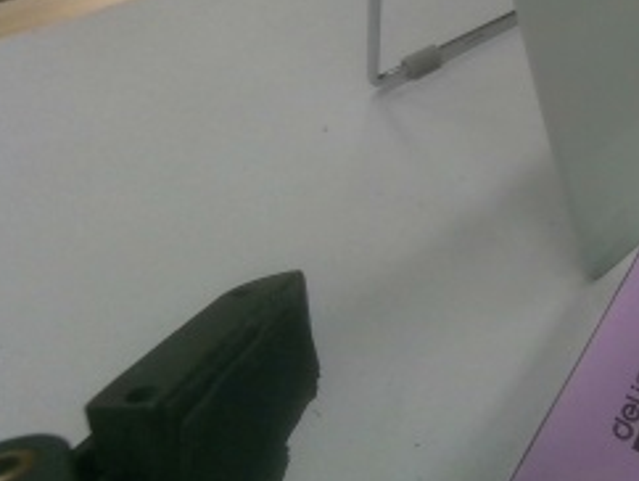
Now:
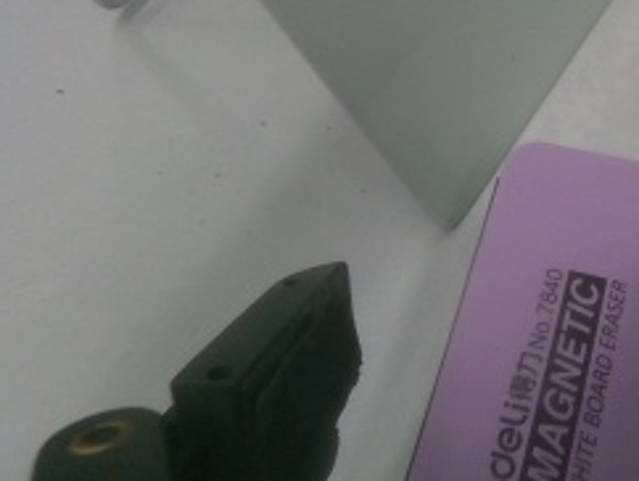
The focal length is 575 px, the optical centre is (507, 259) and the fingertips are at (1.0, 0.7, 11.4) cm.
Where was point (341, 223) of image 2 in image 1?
[507, 258]
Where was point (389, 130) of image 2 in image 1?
[577, 182]
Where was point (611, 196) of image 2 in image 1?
out of view
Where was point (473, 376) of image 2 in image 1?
[608, 363]
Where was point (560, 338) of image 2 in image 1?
out of view
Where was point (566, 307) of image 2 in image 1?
out of view
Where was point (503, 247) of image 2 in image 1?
out of view
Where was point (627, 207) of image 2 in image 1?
out of view
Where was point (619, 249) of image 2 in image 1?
out of view
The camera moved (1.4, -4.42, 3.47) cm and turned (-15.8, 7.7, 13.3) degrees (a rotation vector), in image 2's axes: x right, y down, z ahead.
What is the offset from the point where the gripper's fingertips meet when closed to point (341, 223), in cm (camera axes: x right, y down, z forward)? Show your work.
Match in image 1: (507, 258)
Lens distortion: small
Without the rotation = (507, 258) rotated by (15.8, -7.7, -13.3) degrees = (409, 105)
Shift in y = 105 - 223 = -118 px
Pixels from centre = 105 - 259 = -154 px
Depth = (focal length * move down - pixels from centre * move ahead) / shift = (575 * (-4.42) - (-154) * 3.47) / (-118) = (-2541.5 - (-534.38)) / (-118) = -2007.12 / (-118) = 17.0 cm
Right of the camera = (x - centre x) * depth / focal length = (341 - 507) * 17.0 / 575 = -4.9 cm
Down from the camera = (y - centre y) * depth / focal length = (223 - 259) * 17.0 / 575 = -1.1 cm
From the fingertips = (right, down, depth) - fingertips = (-4.9, -1.1, 17.0) - (1.0, 0.7, 11.4) = (-5.9, -1.8, 5.6) cm
Between the fingers? no
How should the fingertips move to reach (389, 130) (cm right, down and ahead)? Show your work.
Match in image 1: (577, 182)
Lens distortion: small
Without the rotation = (577, 182) rotated by (15.8, -7.7, -13.3) degrees = (462, 6)
Shift in y = 6 - 130 = -124 px
Pixels from centre = 6 - 259 = -253 px
Depth = (focal length * move down - pixels from centre * move ahead) / shift = (575 * (-4.42) - (-253) * 3.47) / (-124) = (-2541.5 - (-877.91)) / (-124) = -1663.59 / (-124) = 13.4 cm
Right of the camera = (x - centre x) * depth / focal length = (389 - 507) * 13.4 / 575 = -2.7 cm
Down from the camera = (y - centre y) * depth / focal length = (130 - 259) * 13.4 / 575 = -3.0 cm
From the fingertips = (right, down, depth) - fingertips = (-2.7, -3.0, 13.4) - (1.0, 0.7, 11.4) = (-3.7, -3.7, 2.0) cm
Between the fingers? no
